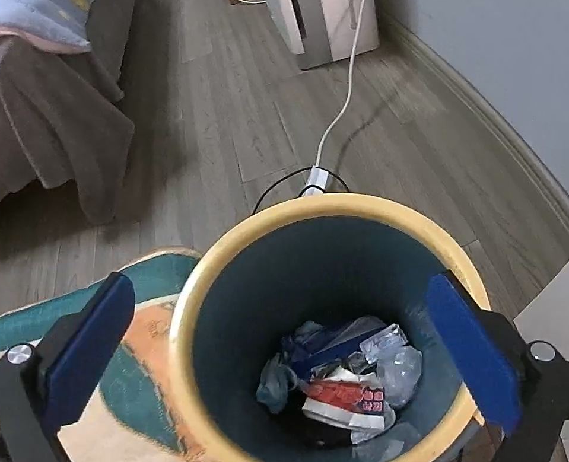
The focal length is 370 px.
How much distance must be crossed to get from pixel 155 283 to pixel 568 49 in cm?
59.3

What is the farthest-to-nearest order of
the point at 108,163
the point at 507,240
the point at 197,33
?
the point at 197,33
the point at 108,163
the point at 507,240

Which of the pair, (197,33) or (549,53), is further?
(197,33)

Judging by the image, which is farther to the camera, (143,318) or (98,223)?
(98,223)

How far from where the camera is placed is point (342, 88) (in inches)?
32.36

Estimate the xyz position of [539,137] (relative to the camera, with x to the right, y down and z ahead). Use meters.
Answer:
(0.425, -0.138, 0.482)

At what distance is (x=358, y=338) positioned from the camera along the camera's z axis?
45.3cm

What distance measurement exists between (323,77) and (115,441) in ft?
2.843

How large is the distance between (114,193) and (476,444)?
0.856 metres

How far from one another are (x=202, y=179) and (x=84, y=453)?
597mm

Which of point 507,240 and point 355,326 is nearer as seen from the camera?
point 355,326

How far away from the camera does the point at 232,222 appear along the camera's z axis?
2.256ft

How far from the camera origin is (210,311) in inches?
12.78

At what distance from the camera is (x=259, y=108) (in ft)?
2.798

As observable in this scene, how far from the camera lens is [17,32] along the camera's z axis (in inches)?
18.87

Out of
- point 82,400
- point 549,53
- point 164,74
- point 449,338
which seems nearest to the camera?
point 82,400

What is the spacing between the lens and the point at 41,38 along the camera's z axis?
520mm

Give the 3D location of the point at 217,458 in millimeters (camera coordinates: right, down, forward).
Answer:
(-48, 172, 231)

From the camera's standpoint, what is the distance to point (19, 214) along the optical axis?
2.844ft

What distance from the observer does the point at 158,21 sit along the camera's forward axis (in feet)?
4.510

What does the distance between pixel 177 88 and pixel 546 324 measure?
106.1cm

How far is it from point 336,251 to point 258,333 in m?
0.143

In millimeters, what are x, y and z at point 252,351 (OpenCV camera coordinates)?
(-37, 146, 419)
